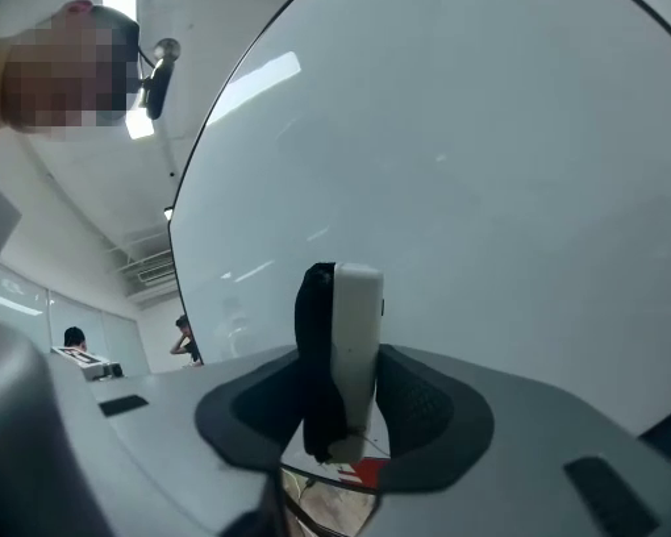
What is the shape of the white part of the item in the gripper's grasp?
It is an elongated rectangle with rounded corners.
Work out how far the surface at <265, 250> is from the camera's viewpoint. Measure in cm. No need to be exact.
29 cm
What distance separates the surface at <463, 136> from the camera, in cm? No need to be exact.
12 cm
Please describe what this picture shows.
A gripper holds a black and white eraser in front of a large, glossy whiteboard, while two people are partly visible in the room at the left.
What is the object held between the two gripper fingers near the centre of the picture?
It appears to be a whiteboard eraser with a white body and a dark pad.
In this photo, does the surface at <201, 279> lie less than 30 cm from the point the shot was taken from?
No
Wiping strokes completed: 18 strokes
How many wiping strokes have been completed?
A total of 18 strokes have been completed.
From where the camera is, is the eraser at <338, 344> the more distant one compared to the surface at <346, 137>?
No
